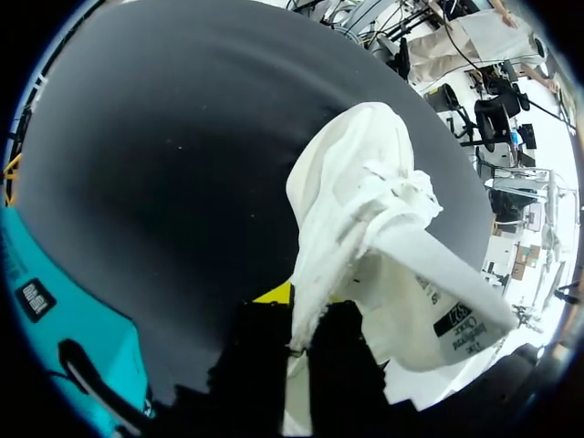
Camera distance of pixel [244, 246]?

I'd estimate 0.158 m.

Estimate depth: pixel [139, 264].

About 0.128 m.

What's the range from the camera to pixel [159, 182]?

0.129 m.

Does pixel [196, 144] sit beyond the 0.06 m mark from the camera? Answer yes or no.

yes

I'd like the distance from the camera to pixel [156, 171].

The depth is 0.127 m.

What is the distance between the camera and pixel [386, 139]?

Close to 0.127 m.

Please report the distance between the lens and pixel [163, 160].

0.128 m or so.

If you measured straight from pixel [159, 182] to pixel [386, 139] with a ruler, what would you get?

0.186 m

